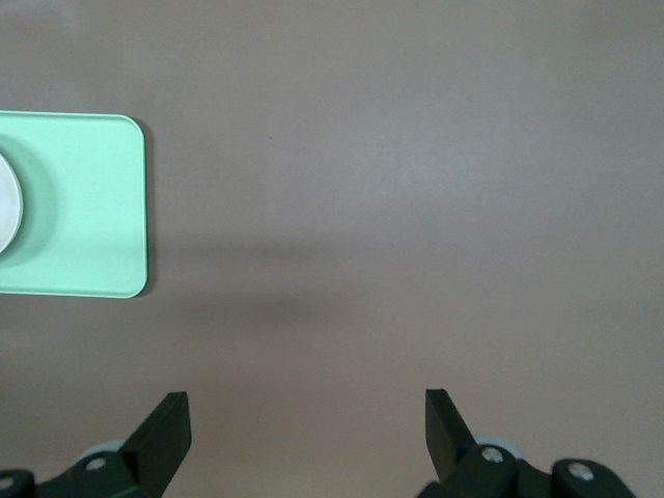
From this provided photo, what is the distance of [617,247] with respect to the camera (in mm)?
573

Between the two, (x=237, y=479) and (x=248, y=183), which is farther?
(x=237, y=479)

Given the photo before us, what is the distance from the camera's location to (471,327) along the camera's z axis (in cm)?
59.6

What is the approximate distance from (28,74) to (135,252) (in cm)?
29.1

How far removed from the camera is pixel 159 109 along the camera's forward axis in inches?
22.33

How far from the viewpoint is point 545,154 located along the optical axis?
559 millimetres

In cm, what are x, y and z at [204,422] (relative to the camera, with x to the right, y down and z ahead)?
(-20.5, 27.2, 63.0)

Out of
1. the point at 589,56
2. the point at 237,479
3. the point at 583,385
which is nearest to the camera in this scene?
the point at 589,56

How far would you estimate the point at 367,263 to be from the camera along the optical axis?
1.928ft

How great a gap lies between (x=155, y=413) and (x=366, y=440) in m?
0.562

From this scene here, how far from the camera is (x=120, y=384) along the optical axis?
62.5cm

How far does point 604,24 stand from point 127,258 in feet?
2.438

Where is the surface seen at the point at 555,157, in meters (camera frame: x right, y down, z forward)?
(0.310, -0.131, 0.559)

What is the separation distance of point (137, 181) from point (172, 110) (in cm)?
11.4

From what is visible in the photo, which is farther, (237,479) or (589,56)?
(237,479)

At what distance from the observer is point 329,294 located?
596mm

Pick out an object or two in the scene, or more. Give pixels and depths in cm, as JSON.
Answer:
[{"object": "tray", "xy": [93, 208], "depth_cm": 58.7}]

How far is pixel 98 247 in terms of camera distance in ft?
1.948
